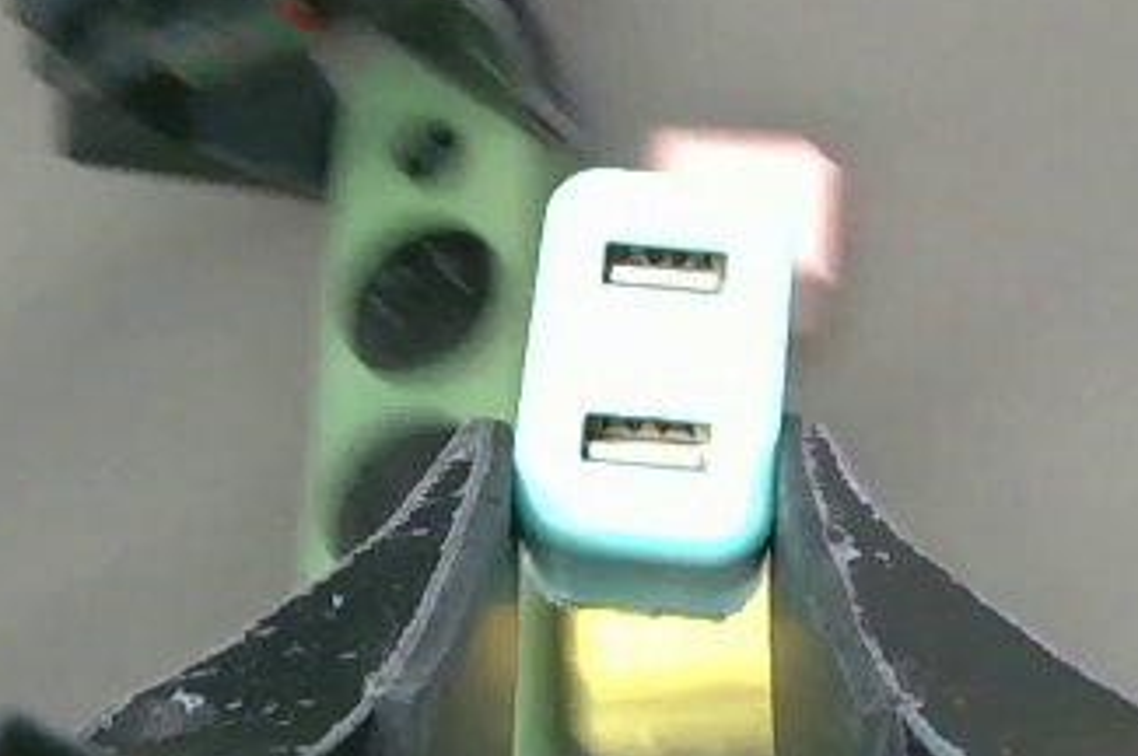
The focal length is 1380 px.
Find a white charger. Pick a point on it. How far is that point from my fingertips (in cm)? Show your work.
Where the fingertips would meet: pixel (655, 453), depth ≈ 14.9 cm
White charger: pixel (656, 386), depth ≈ 13.8 cm
Forward = object depth - fingertip depth = 13.8 - 14.9 = -1.1 cm
Right of the fingertips ≈ 0.0 cm
Down from the fingertips ≈ -0.8 cm
Total distance = √(forward² + right² + down²) = √((-1.1)² + 0.0² + (-0.8)²) = 1.4 cm
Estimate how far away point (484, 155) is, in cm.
30.6
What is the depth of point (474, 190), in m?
0.303
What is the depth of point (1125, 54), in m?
0.344
